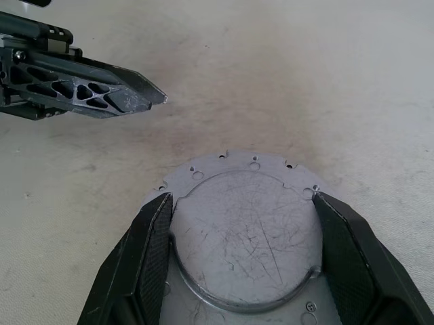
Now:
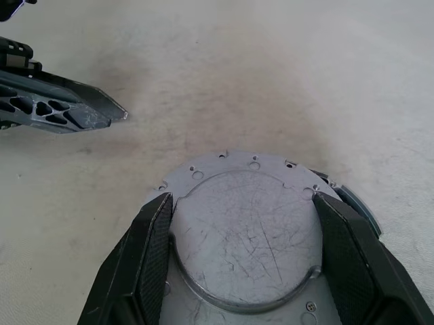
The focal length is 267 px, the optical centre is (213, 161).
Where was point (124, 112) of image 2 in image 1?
[164, 95]
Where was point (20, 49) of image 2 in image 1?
[61, 33]
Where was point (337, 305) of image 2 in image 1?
on the gripper
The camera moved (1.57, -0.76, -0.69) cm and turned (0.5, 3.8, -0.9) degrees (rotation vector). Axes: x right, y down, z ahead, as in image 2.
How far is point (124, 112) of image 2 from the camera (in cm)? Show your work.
Same point in image 1: (164, 95)
Lens distortion: small
With the camera's turn undone = (164, 95) rotated by (-0.5, -3.8, 0.9) degrees = (147, 96)
Shift in x = 147 - 124 = 23 px
Pixels from centre = 147 - 213 = -66 px
Depth = (focal length * move right - pixels from centre * move ahead) / shift = (267 * 1.57 - (-66) * (-0.69)) / 23 = (419.19 - 45.54) / 23 = 373.65 / 23 = 16.2 cm
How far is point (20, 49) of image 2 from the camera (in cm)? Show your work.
Same point in image 1: (61, 33)
Lens distortion: small
With the camera's turn undone = (61, 33) rotated by (-0.5, -3.8, 0.9) degrees = (39, 28)
Shift in y = 28 - 49 = -21 px
Pixels from centre = 28 - 161 = -133 px
Depth = (focal length * move down - pixels from centre * move ahead) / shift = (267 * (-0.76) - (-133) * (-0.69)) / (-21) = (-202.92 - 91.77) / (-21) = -294.69 / (-21) = 14.0 cm
